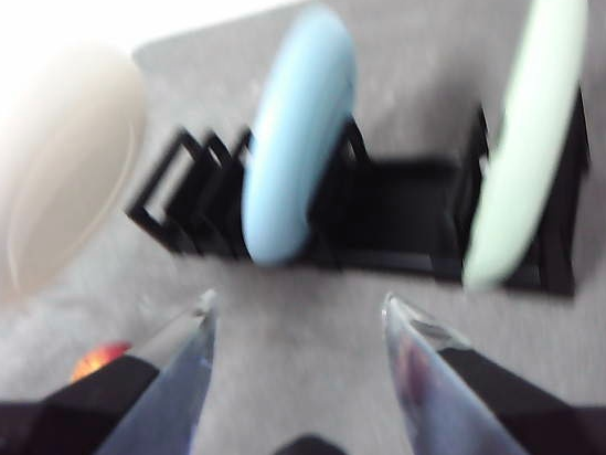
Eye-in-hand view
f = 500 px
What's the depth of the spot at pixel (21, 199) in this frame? Depth: 27.6 centimetres.
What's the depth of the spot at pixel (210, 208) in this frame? Depth: 46.4 centimetres.
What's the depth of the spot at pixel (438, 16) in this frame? Depth: 59.1 centimetres.
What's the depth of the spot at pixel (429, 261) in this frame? Depth: 37.6 centimetres.
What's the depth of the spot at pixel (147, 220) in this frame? Depth: 52.1 centimetres.
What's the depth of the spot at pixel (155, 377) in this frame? Depth: 9.1 centimetres.
